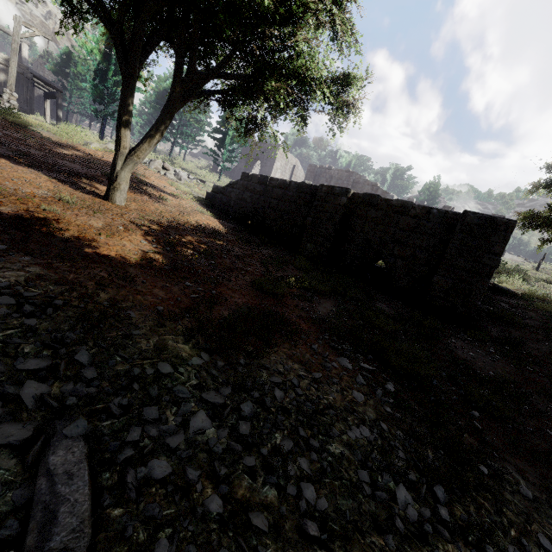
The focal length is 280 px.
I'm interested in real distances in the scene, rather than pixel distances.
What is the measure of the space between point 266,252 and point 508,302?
9627mm

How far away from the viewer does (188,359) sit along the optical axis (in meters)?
3.38

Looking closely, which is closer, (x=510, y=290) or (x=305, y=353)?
(x=305, y=353)

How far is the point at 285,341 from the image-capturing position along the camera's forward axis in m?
4.54

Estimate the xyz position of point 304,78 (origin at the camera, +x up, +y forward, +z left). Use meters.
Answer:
(6.12, 8.53, -0.89)

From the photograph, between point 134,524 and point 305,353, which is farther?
point 305,353

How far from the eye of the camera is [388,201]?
9.69m

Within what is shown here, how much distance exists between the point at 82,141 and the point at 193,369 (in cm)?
1693

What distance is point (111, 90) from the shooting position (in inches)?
901

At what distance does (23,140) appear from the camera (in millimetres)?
10836

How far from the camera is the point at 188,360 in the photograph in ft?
11.0

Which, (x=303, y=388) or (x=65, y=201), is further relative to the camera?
(x=65, y=201)

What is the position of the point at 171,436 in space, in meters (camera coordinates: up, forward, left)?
(-1.38, 2.38, 0.90)

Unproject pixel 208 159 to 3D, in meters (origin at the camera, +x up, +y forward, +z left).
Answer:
(29.61, 69.94, 17.16)

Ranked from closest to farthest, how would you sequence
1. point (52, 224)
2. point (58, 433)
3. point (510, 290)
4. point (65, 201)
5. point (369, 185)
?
1. point (58, 433)
2. point (52, 224)
3. point (65, 201)
4. point (510, 290)
5. point (369, 185)

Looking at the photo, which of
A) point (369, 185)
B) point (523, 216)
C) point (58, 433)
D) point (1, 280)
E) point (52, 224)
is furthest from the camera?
point (369, 185)

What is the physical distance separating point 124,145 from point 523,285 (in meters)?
17.8

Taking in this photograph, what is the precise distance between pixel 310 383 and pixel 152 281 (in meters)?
3.16

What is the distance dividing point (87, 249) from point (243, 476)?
14.8 ft

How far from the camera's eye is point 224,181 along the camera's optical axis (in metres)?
32.1

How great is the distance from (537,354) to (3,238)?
11131 millimetres

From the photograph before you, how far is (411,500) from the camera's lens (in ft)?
8.31

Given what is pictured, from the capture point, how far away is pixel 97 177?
980 centimetres
